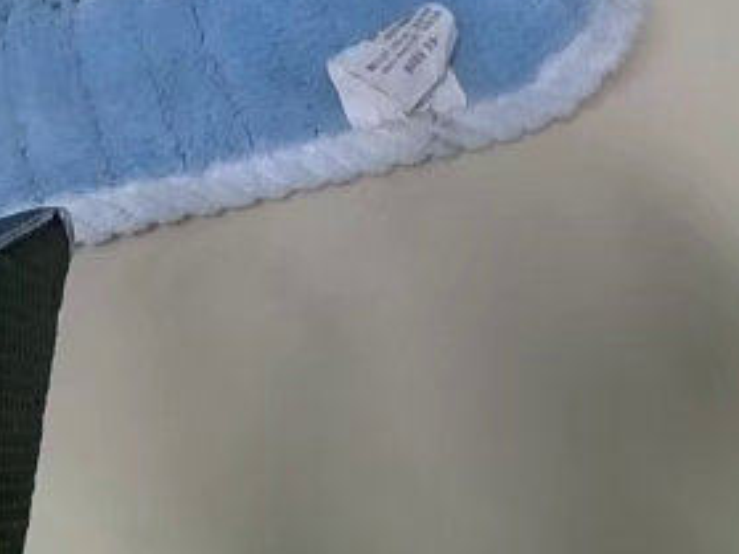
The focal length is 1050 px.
Question: Of the surface at (303, 385) and the white tag @ (398, 64), which is a longer way from the camera?
Answer: The white tag @ (398, 64).

Question: Of the surface at (30, 107) and the surface at (626, 35), which is a longer way from the camera?
Answer: The surface at (626, 35).

Question: Of the surface at (451, 502) and the surface at (475, 136), which is a longer way from the camera?
Answer: The surface at (475, 136).

Question: Of the surface at (49, 41) and the surface at (25, 306), which is a longer way from the camera?
Answer: The surface at (49, 41).

